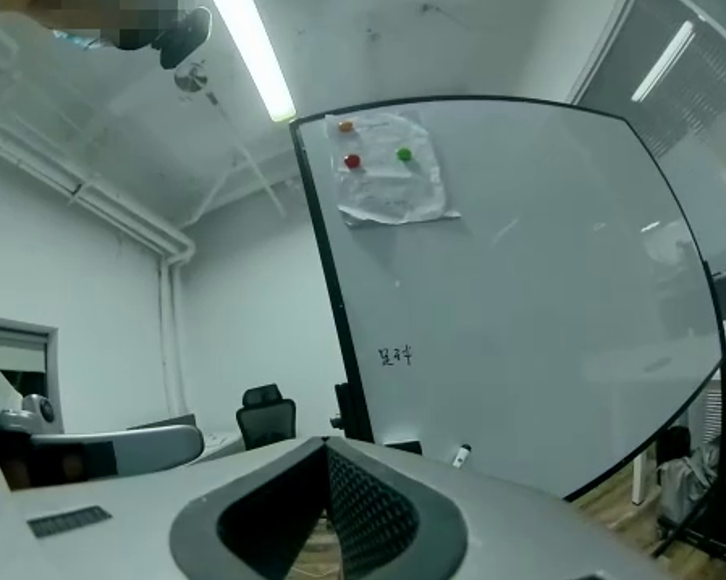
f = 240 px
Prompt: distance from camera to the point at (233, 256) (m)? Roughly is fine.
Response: 2.6 m.

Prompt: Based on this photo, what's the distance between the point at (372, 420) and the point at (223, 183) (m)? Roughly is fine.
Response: 3.2 m.

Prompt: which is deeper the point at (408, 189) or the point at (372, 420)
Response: The point at (408, 189).

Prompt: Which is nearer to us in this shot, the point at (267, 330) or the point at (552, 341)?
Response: The point at (552, 341).

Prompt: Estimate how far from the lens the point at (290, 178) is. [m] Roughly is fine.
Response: 2.7 m.

